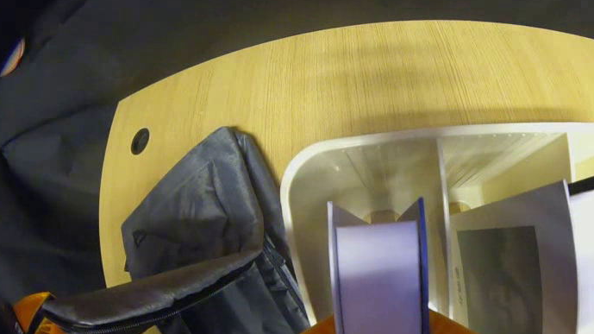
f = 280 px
The estimated depth of the point at (429, 59) from the camera is 0.368 meters.
Comparing how far the point at (227, 332) and the point at (344, 72) are from the camera, the farther is the point at (344, 72).
The point at (281, 309) sits 0.317 meters from the camera.
The depth at the point at (234, 154) is 0.390 meters.
In this photo, of the point at (328, 330) and the point at (482, 77), the one closer to the camera is the point at (328, 330).
Measured point to point, the point at (429, 59) and the point at (328, 330) are 0.424 meters apart.
